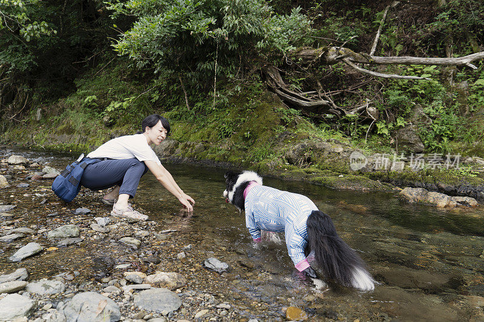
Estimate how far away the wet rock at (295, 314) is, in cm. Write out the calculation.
Edges: (285, 313), (305, 313)
Physical size ~ 14.6 cm
Size in pixels = 305 - 285 = 20 px
Focal length ~ 280 px
Depth = focal length * physical size / size in pixels = 280 * 14.6 / 20 = 204.4 cm
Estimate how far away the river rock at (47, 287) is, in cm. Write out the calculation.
Edges: (25, 287), (65, 287)
Physical size ~ 29.3 cm
Size in pixels = 65 - 25 = 40 px
Depth = focal length * physical size / size in pixels = 280 * 29.3 / 40 = 205.1 cm
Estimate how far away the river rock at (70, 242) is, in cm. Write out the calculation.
Edges: (57, 243), (83, 239)
Physical size ~ 27.5 cm
Size in pixels = sqrt((83 - 57)**2 + (243 - 239)**2) = 26 px
Depth = focal length * physical size / size in pixels = 280 * 27.5 / 26 = 296.2 cm
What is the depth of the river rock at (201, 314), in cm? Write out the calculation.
Edges: (194, 317), (208, 309)
Physical size ~ 11.6 cm
Size in pixels = sqrt((208 - 194)**2 + (317 - 309)**2) = 16 px
Depth = focal length * physical size / size in pixels = 280 * 11.6 / 16 = 203.0 cm
